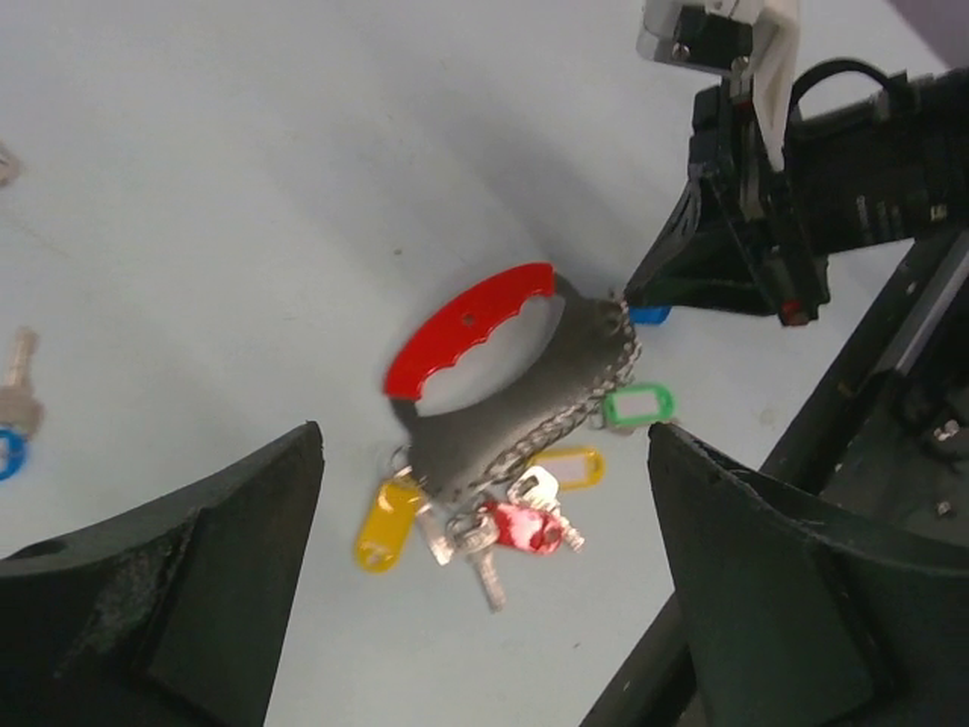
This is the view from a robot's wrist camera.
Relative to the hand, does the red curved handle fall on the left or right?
left
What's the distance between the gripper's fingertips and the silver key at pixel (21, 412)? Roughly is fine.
23 centimeters
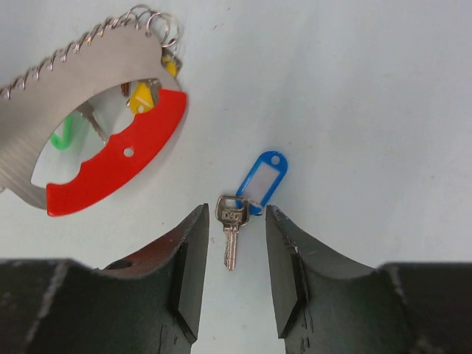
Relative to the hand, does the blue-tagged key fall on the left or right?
right
